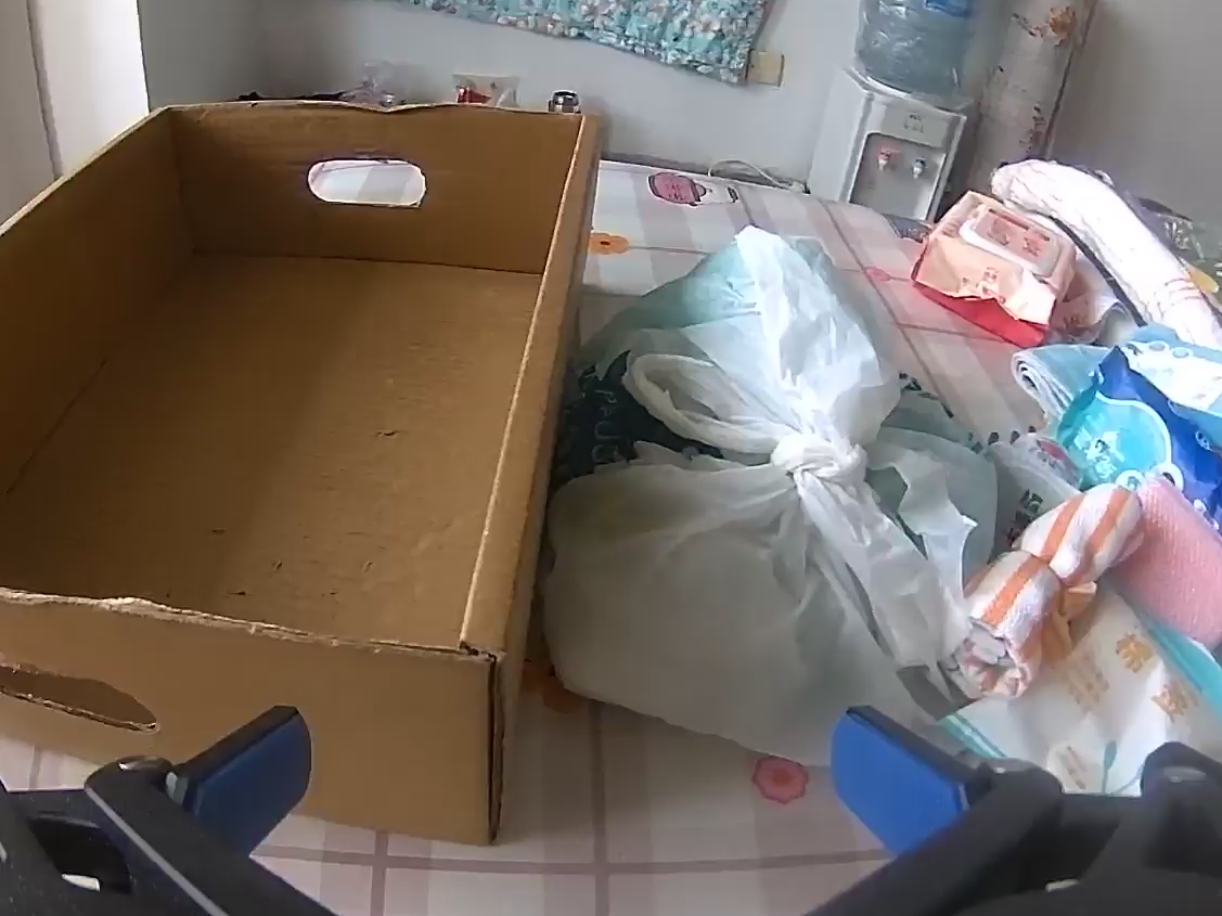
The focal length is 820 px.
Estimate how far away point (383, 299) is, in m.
0.46
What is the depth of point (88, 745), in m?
0.25
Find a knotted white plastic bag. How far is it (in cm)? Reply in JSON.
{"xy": [747, 596], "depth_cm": 26.7}
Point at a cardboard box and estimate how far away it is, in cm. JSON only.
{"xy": [211, 444], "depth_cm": 36.7}
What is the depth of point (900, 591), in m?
0.26
